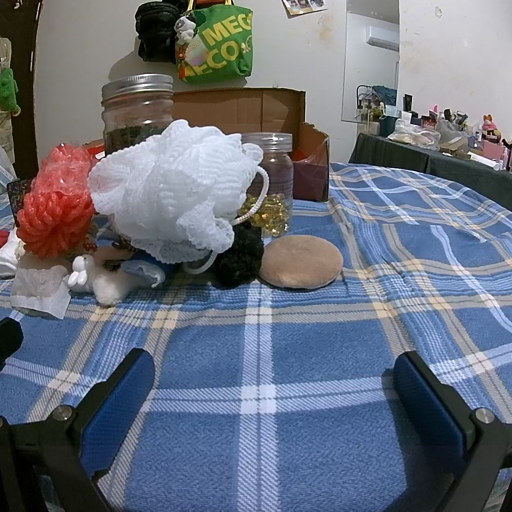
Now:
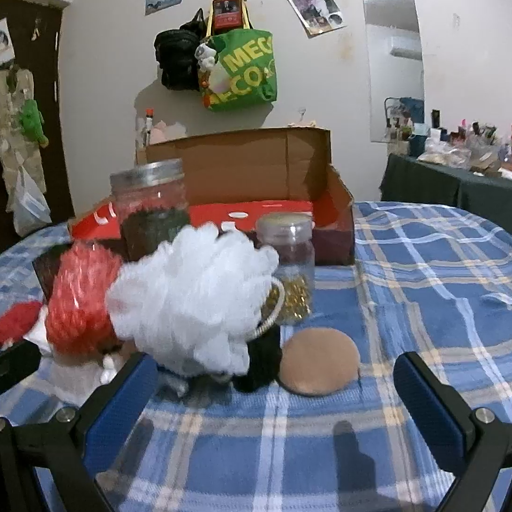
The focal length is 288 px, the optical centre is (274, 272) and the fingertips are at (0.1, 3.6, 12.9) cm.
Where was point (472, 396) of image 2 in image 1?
[459, 300]
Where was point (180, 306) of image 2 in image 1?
[169, 167]
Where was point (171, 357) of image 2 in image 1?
[151, 236]
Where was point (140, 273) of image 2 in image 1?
[128, 153]
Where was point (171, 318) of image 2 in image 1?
[159, 179]
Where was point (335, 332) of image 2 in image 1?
[315, 238]
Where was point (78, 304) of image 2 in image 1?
[57, 189]
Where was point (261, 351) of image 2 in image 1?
[243, 240]
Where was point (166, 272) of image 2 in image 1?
[154, 152]
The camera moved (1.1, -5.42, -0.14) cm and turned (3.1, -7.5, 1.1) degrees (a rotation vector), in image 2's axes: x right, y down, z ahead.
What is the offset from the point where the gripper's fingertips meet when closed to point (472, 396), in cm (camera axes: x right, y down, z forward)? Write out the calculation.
Match in image 1: (459, 300)
Lens distortion: too large to triangulate
Depth ≈ 13.4 cm
Right of the camera ≈ 12.2 cm
Down from the camera ≈ 7.7 cm
From the fingertips = (right, down, depth) - fingertips = (12.2, 7.7, 13.4) - (0.1, 3.6, 12.9) = (12.1, 4.1, 0.5) cm
Is that point where the fingertips would close? no
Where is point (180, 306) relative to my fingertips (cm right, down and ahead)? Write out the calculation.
Match in image 1: (169, 167)
Lens distortion: too large to triangulate
Depth ≈ 12.4 cm
Right of the camera ≈ -4.2 cm
Down from the camera ≈ 1.6 cm
From the fingertips = (right, down, depth) - fingertips = (-4.2, 1.6, 12.4) - (0.1, 3.6, 12.9) = (-4.3, -2.0, -0.5) cm
Is that point where the fingertips would close? no
